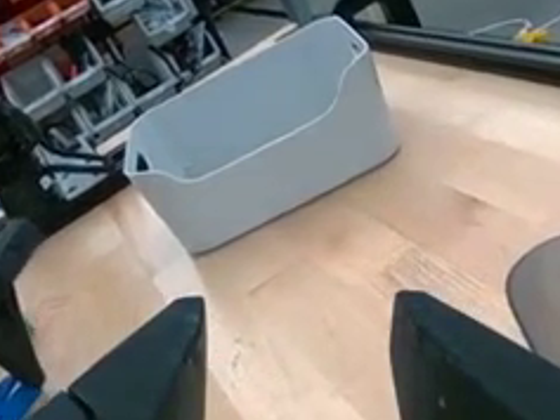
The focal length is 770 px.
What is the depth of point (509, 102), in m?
0.535
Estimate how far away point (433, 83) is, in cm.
62.0
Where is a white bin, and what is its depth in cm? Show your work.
Location: (232, 178)
Edges: (144, 197), (377, 77)
Size in the image = sqrt((377 - 144)^2 + (197 - 77)^2) = 262 px
True size: about 18.1 cm
Depth = focal length * true size / size in the image = 770 * 18.1 / 262 = 53.2 cm
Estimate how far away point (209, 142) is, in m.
0.661
